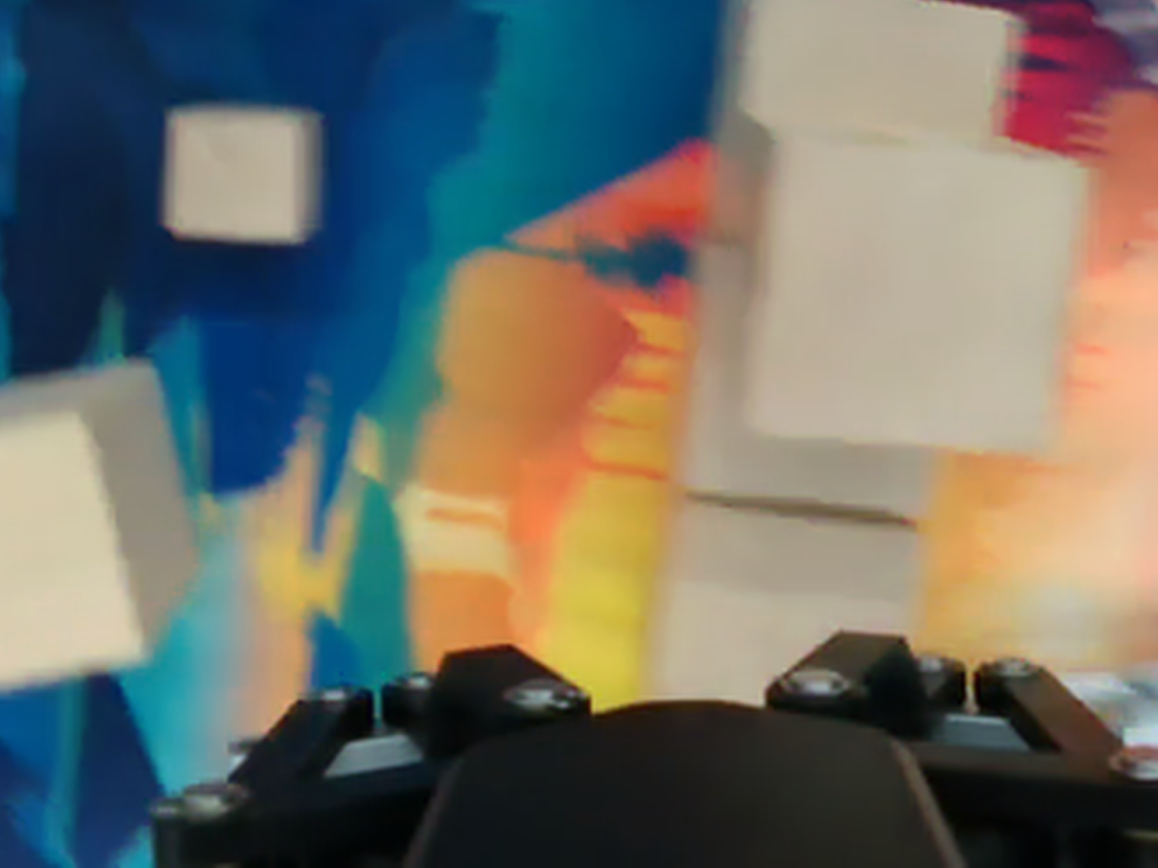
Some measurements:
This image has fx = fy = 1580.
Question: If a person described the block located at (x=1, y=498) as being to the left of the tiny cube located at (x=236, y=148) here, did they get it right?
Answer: yes

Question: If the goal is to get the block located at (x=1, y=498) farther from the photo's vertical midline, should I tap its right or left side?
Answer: right

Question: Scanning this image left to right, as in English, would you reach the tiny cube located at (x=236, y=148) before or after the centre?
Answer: before

